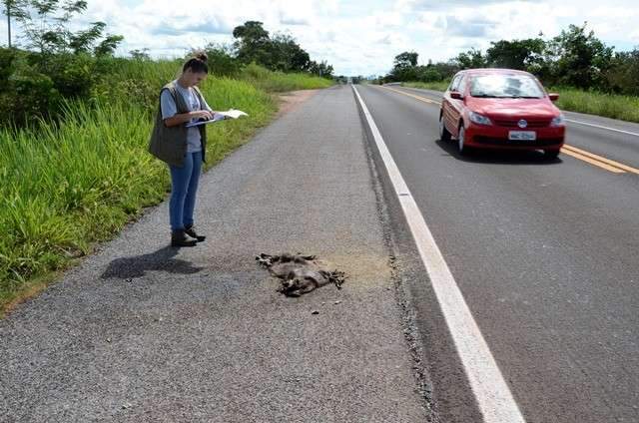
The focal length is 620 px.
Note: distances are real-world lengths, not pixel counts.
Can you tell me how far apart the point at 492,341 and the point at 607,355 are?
60cm

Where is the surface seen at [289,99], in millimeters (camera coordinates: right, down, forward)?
(-1520, -5605, 30969)

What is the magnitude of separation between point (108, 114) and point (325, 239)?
22.4ft

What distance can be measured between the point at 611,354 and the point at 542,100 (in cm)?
892

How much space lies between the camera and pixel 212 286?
439 cm

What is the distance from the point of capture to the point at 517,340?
3525 mm

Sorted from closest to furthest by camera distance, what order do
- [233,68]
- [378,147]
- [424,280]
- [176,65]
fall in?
1. [424,280]
2. [378,147]
3. [176,65]
4. [233,68]

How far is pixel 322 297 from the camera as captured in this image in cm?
417

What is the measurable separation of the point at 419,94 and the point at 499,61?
90.9 feet

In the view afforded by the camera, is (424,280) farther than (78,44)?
No

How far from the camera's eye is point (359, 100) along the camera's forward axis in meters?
31.9

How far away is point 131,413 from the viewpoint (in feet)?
9.11

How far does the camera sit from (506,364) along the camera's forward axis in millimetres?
3232

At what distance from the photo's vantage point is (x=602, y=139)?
14305mm

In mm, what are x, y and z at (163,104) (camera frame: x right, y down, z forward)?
(-1275, -876, 5062)

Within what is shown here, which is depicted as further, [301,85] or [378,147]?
[301,85]

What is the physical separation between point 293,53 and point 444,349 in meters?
78.2

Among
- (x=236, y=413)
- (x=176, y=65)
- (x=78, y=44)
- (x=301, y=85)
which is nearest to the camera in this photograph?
(x=236, y=413)

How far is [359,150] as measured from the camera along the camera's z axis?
11648mm

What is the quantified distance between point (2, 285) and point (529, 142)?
8.65 m

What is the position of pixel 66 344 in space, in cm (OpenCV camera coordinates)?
(-142, 75, 349)

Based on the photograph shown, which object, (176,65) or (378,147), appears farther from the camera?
(176,65)

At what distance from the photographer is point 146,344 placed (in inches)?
137
